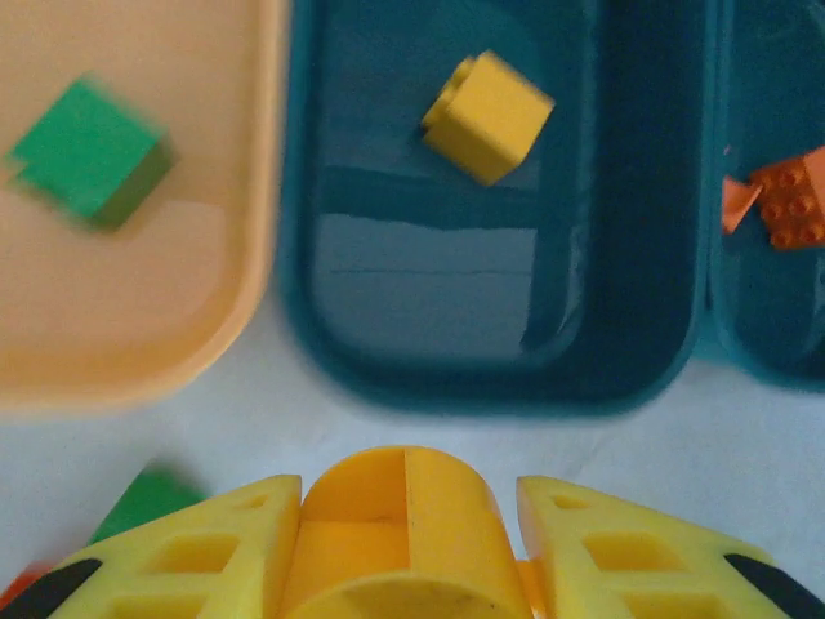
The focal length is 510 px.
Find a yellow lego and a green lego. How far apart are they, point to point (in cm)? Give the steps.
Yellow lego: at (485, 121), depth ≈ 20.6 cm
Green lego: at (93, 155), depth ≈ 16.9 cm
Gap in the image plane ≈ 14.0 cm
Depth gap = 20.6 - 16.9 = 3.7 cm
Total distance = sqrt(gap in the image plane^2 + depth gap^2) = sqrt(14.0^2 + 3.7^2) = 14.5 cm
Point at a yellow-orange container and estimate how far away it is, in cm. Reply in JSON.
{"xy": [112, 319], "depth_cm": 19.9}
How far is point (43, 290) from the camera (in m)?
0.19
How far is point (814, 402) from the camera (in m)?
0.30
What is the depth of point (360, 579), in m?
0.06
